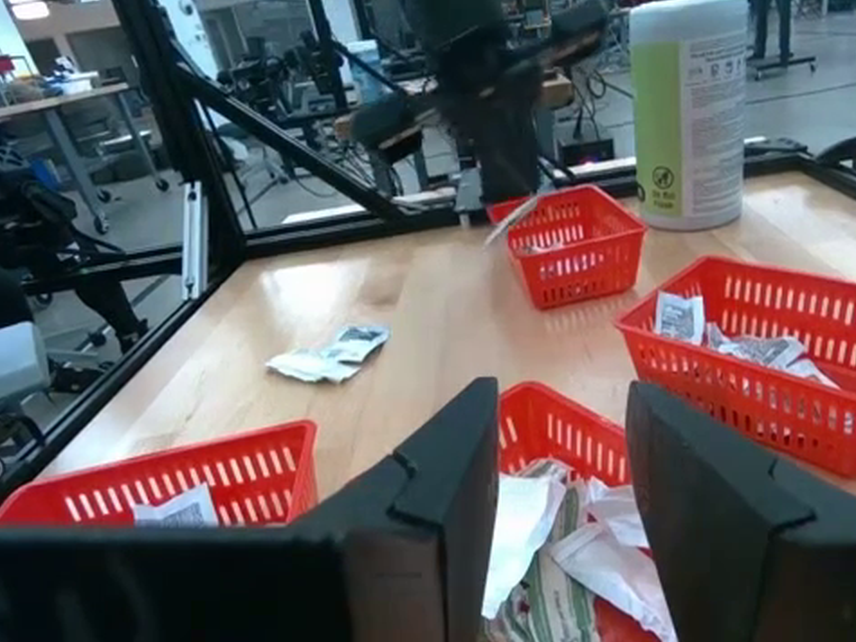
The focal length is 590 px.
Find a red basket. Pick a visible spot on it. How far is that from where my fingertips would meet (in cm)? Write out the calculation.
Where the fingertips would meet: at (566, 421), depth ≈ 10.9 cm
Red basket: at (575, 247), depth ≈ 47.6 cm
Forward = object depth - fingertip depth = 47.6 - 10.9 = 36.7 cm
Right of the fingertips ≈ 4.3 cm
Down from the fingertips ≈ -7.8 cm
Distance = √(forward² + right² + down²) = √(36.7² + 4.3² + (-7.8)²) = 37.8 cm
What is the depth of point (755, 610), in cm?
6.3
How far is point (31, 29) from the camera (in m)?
3.29
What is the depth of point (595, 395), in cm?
38.3
